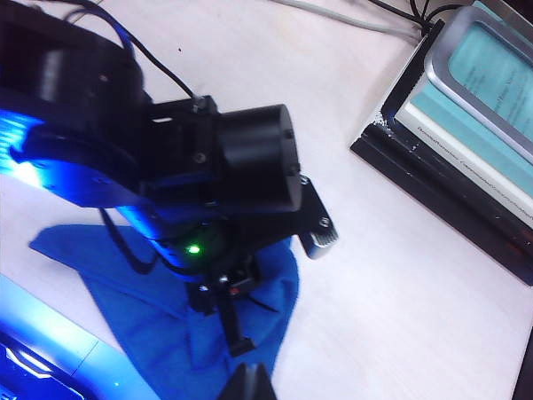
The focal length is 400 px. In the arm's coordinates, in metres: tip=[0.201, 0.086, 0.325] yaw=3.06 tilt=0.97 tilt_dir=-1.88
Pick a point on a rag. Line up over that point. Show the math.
Rag: pixel (142, 320)
Going straight down, the gripper lands at: (176, 371)
Offset right in the image ≈ -0.034 m
Offset up in the image ≈ 0.041 m
Image right, in the arm's axes = (cos(yaw), sin(yaw)) = (cos(3.06), sin(3.06)) = (-0.997, 0.082)
Image up, in the arm's axes = (-sin(yaw), cos(yaw)) = (-0.082, -0.997)
Move = offset right · image right + offset up · image up = -0.034 · (-0.997, 0.082) + 0.041 · (-0.082, -0.997) = (0.031, -0.044) m
New position = tip + move = (0.201, 0.086) + (0.031, -0.044) = (0.232, 0.042) m
Distance to move = √(0.031² + (-0.044)²) = 0.054 m
Lined up already (within 0.02 m)? 0.054 ≥ 0.02, so no
